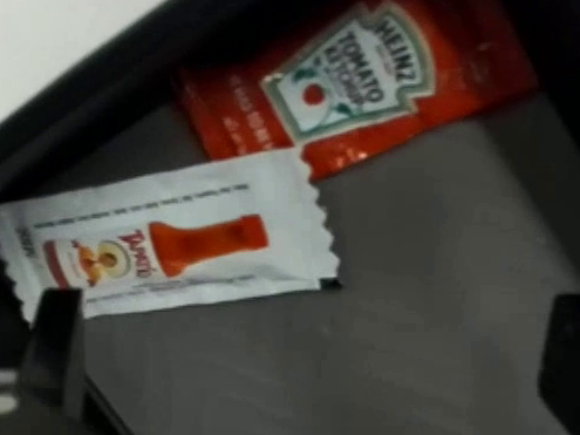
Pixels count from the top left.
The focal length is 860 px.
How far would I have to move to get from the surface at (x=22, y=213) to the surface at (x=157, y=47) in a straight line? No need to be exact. 3 inches
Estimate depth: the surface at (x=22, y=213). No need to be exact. 9 inches
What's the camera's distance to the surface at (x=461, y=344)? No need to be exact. 9 inches
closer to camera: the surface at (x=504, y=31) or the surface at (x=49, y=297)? the surface at (x=49, y=297)
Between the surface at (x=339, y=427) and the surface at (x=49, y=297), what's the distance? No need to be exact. 4 inches
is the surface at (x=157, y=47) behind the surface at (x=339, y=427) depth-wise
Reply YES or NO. NO
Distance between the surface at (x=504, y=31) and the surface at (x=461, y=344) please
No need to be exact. 3 inches
